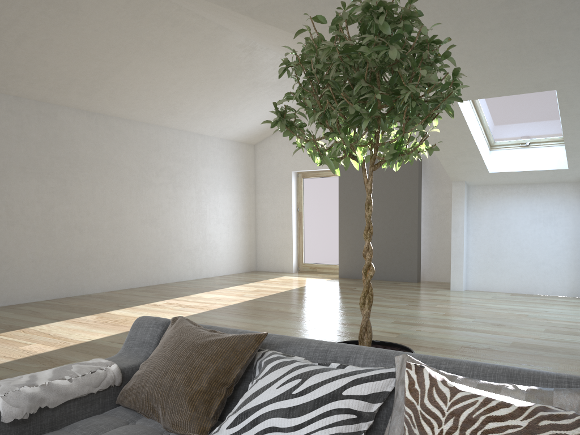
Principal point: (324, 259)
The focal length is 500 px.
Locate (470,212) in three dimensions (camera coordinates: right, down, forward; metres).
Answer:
(2.30, -0.73, 7.94)

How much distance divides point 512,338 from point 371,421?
3.68 m

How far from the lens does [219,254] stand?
401 inches

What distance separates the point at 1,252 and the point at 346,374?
21.8ft

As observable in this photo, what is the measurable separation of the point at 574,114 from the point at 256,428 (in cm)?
558

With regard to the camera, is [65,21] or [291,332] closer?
[291,332]

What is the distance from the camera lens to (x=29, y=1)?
5233 millimetres

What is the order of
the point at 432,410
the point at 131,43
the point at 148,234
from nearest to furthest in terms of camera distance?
the point at 432,410, the point at 131,43, the point at 148,234

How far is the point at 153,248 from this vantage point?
873 centimetres

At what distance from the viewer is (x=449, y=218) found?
897 cm

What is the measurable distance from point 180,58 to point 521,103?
462 centimetres

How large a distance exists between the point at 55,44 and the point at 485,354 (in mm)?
5903

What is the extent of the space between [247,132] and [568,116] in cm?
634

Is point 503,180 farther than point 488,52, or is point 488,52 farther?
point 503,180

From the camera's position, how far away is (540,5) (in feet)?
14.1

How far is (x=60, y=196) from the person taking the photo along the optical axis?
23.8 ft

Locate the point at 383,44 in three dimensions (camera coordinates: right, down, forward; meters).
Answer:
(0.21, -0.76, 1.78)

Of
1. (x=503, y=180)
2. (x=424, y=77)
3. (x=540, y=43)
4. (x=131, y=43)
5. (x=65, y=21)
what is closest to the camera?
(x=424, y=77)

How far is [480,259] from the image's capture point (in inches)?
311

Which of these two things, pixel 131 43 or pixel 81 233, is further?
pixel 81 233

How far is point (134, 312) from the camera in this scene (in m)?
6.12

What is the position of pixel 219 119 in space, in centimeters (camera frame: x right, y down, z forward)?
(-194, -257, 928)

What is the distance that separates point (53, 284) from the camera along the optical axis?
284 inches
